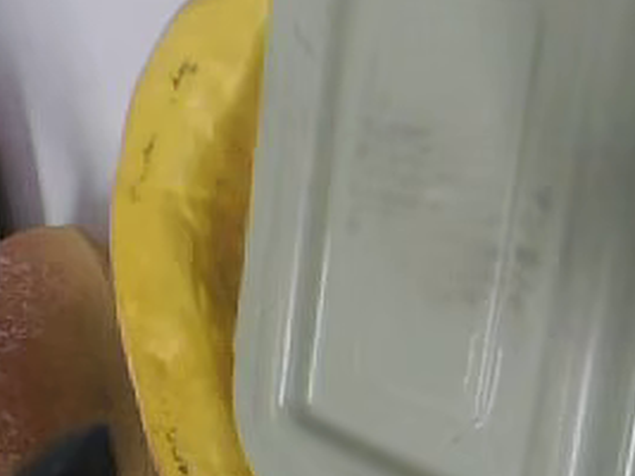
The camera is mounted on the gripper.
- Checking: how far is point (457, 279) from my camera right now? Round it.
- Close to 19 centimeters.
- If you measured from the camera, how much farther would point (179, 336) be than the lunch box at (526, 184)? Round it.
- 10 centimeters farther.
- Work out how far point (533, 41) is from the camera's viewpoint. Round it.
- Estimated at 17 centimeters.
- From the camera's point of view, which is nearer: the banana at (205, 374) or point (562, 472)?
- It's point (562, 472).
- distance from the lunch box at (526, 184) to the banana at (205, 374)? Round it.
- It's about 12 centimeters.
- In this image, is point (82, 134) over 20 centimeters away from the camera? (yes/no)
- yes
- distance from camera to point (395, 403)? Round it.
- 20 centimeters.
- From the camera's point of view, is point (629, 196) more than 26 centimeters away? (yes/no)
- no
